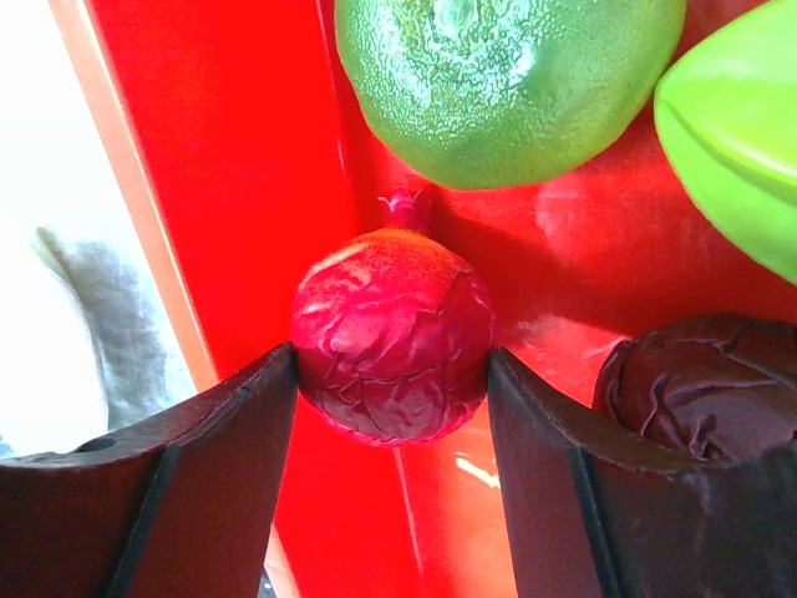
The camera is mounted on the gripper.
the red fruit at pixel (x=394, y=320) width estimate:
55 mm
